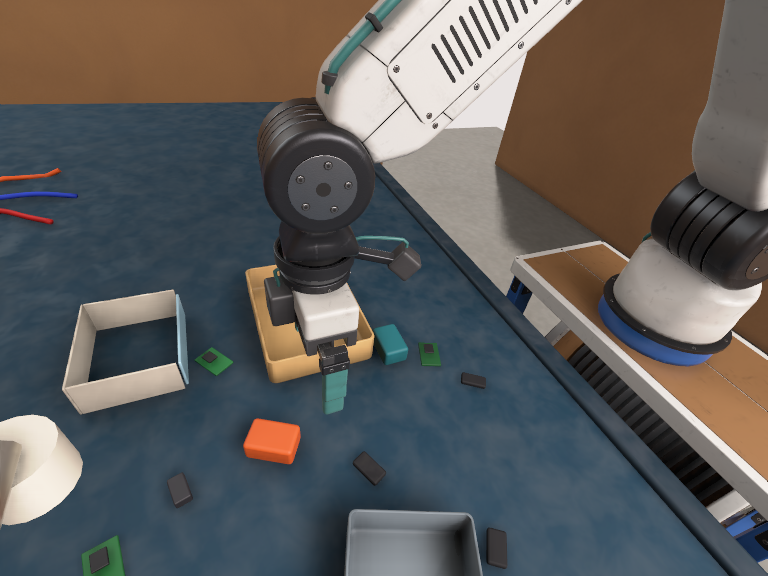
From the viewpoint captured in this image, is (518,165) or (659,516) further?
(518,165)

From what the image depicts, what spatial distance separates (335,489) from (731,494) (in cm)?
65.5

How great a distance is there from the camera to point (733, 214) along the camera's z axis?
461mm

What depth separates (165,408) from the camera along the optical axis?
0.52 m

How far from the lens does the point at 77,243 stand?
0.76 meters

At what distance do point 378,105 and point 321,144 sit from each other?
0.146ft

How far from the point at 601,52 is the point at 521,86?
677 mm

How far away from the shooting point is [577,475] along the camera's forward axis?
19.73 inches

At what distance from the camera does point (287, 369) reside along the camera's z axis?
548mm

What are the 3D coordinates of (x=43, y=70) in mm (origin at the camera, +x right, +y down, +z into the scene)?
(-1585, -1012, 1800)

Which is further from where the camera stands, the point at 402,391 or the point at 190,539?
the point at 402,391

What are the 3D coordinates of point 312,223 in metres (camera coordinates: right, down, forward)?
(-0.051, -0.046, 0.277)

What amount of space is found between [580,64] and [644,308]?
8.338ft

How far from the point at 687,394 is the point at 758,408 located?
0.305 feet

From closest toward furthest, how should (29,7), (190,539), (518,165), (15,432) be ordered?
(15,432) → (190,539) → (29,7) → (518,165)

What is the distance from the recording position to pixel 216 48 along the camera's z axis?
200.2 centimetres

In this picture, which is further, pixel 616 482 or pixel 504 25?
pixel 616 482

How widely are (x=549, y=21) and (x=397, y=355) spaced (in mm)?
454

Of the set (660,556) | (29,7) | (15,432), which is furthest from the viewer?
(29,7)

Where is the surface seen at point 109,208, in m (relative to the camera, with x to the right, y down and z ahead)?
(-0.616, -0.178, 0.868)

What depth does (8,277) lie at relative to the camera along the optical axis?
67.2 cm

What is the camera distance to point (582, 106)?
249.9 centimetres

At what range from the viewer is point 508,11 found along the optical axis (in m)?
0.23
